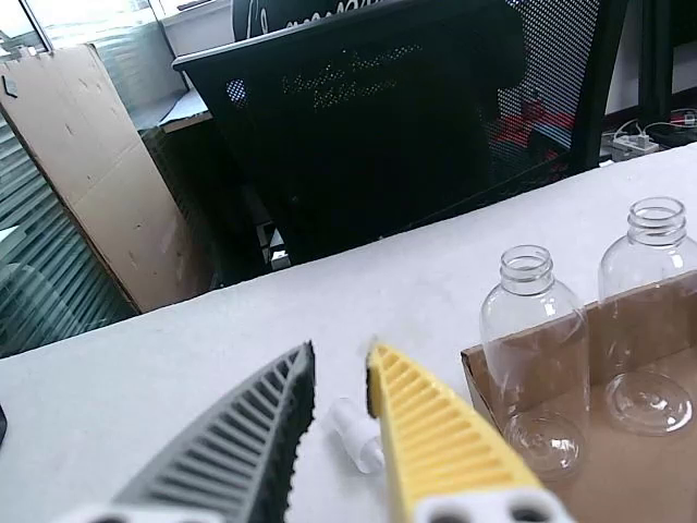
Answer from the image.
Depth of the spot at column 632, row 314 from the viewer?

Roughly 217 millimeters.

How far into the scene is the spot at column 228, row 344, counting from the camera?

Roughly 397 millimeters.

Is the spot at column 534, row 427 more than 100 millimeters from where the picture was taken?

Yes.

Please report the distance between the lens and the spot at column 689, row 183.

Roughly 396 millimeters.

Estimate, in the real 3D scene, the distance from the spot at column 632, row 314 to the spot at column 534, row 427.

Roughly 67 millimeters.

